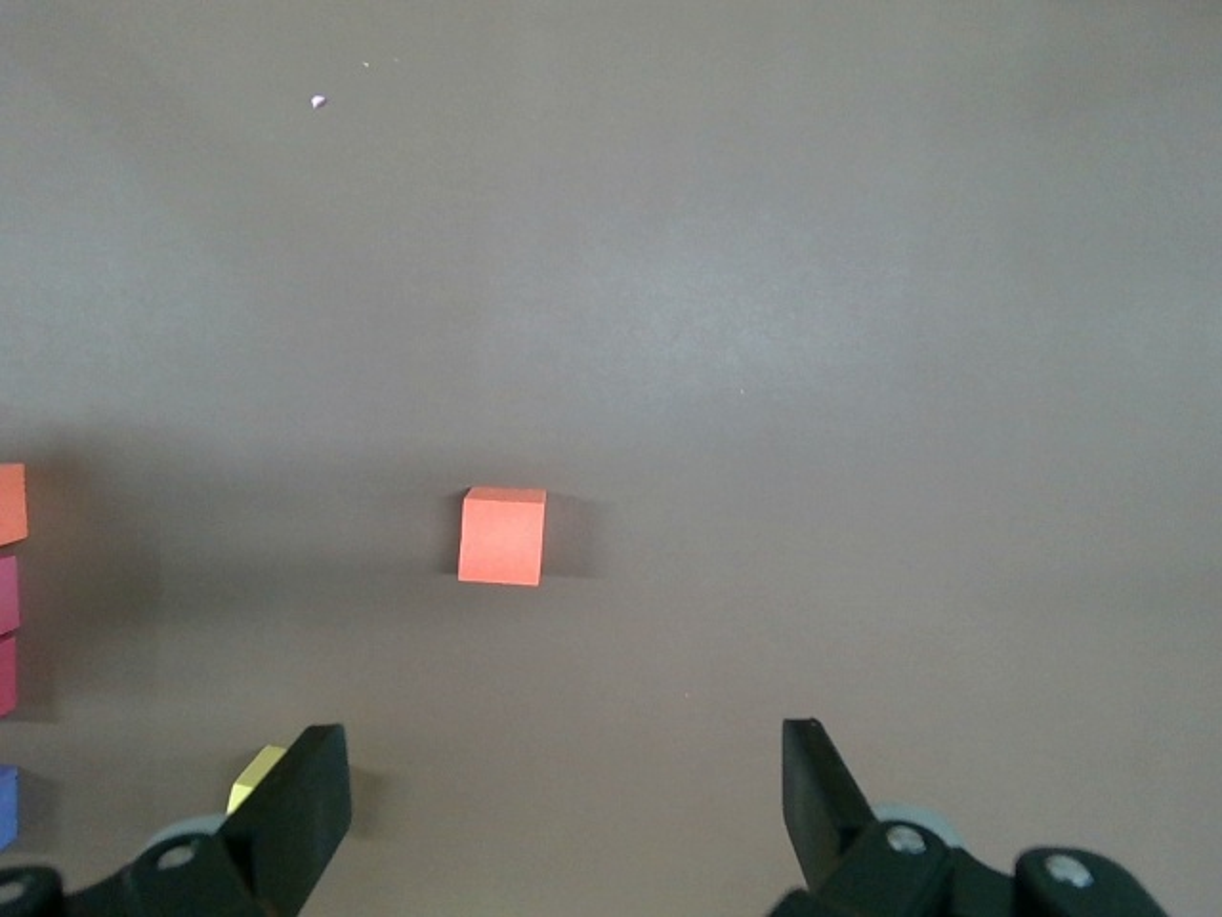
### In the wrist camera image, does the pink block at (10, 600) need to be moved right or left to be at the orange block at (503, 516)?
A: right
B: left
A: right

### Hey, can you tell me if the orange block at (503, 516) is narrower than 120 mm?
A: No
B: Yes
B: Yes

